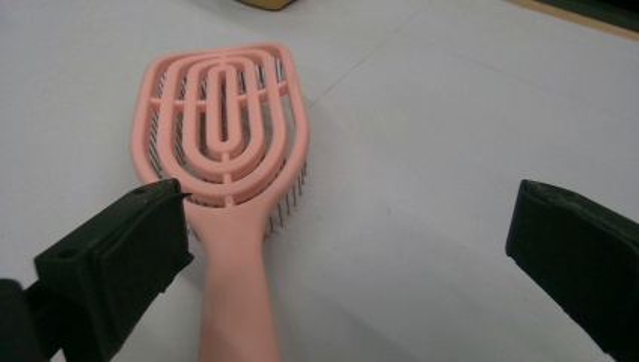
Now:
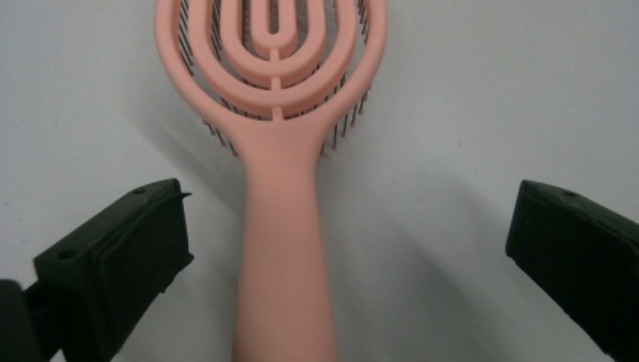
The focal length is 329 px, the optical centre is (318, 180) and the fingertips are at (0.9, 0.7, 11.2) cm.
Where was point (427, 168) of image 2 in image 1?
[363, 233]
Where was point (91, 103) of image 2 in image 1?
[72, 209]
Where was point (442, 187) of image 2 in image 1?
[377, 248]
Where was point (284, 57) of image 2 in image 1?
[233, 158]
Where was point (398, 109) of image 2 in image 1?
[335, 187]
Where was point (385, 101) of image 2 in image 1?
[323, 182]
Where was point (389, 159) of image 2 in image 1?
[330, 229]
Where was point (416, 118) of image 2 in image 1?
[350, 193]
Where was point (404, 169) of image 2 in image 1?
[344, 236]
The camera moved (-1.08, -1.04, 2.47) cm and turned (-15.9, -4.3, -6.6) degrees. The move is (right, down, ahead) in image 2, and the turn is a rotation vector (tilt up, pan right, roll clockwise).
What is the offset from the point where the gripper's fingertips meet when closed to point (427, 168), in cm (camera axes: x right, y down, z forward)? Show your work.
Same point in image 1: (363, 233)
Lens distortion: small
Corrected for the turn = (363, 233) rotated by (15.9, 4.3, 6.6) degrees = (387, 148)
Parallax in x = 387 - 427 = -40 px
Pixels from centre = 387 - 318 = 69 px
Depth = (focal length · move right - pixels from centre · move ahead) / parallax = (329 · (-1.08) - 69 · 2.47) / (-40) = (-355.32 - 170.43) / (-40) = -525.75 / (-40) = 13.1 cm
Right of the camera = (x - centre x) · depth / focal length = (427 - 318) · 13.1 / 329 = 4.3 cm
Down from the camera = (y - centre y) · depth / focal length = (168 - 180) · 13.1 / 329 = -0.5 cm
From the fingertips = (right, down, depth) - fingertips = (4.3, -0.5, 13.1) - (0.9, 0.7, 11.2) = (3.4, -1.2, 1.9) cm
Between the fingers? no
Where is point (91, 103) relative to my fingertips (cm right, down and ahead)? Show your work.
Same point in image 1: (72, 209)
Lens distortion: small, but the point shifts too little to triangulate reliably
Depth by eye ≈ 12.4 cm
Right of the camera = (x - centre x) · depth / focal length = (91 - 318) · 12.4 / 329 = -8.6 cm
Down from the camera = (y - centre y) · depth / focal length = (103 - 180) · 12.4 / 329 = -2.9 cm
From the fingertips = (right, down, depth) - fingertips = (-8.6, -2.9, 12.4) - (0.9, 0.7, 11.2) = (-9.5, -3.6, 1.2) cm
Between the fingers? no
